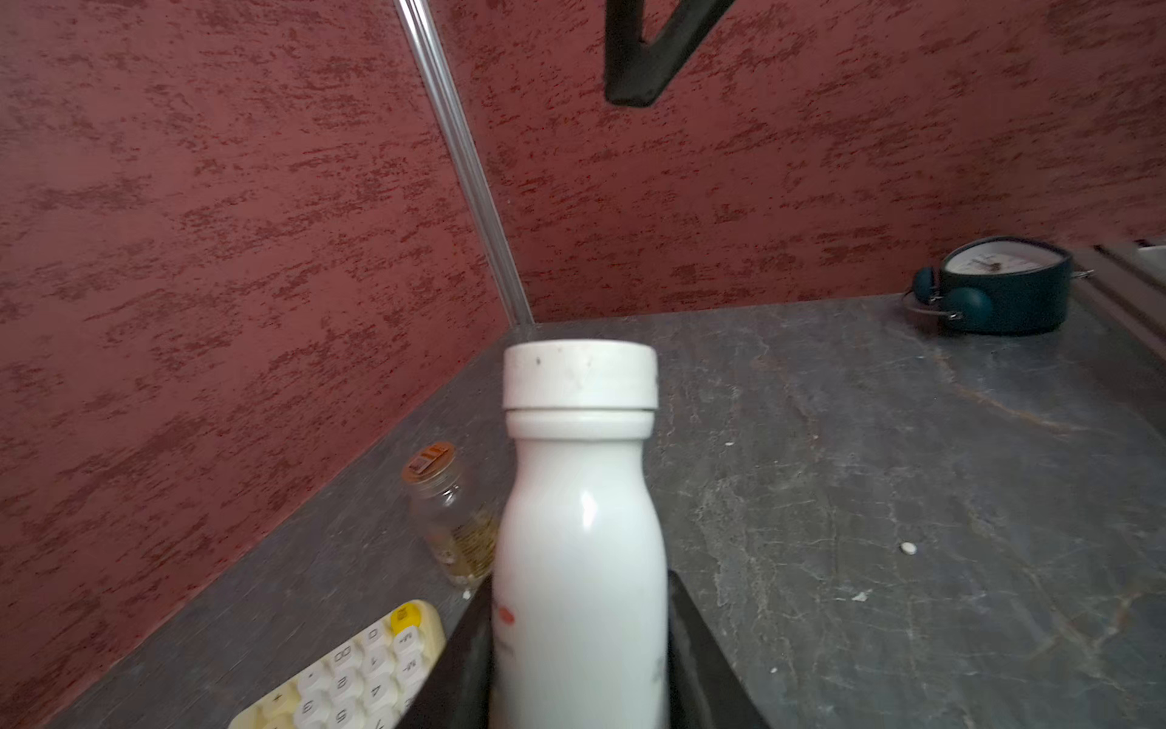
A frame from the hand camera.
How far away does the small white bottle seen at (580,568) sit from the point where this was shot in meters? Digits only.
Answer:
0.07
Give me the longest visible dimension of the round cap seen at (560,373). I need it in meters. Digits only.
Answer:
0.03
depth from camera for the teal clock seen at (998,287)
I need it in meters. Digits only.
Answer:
0.35
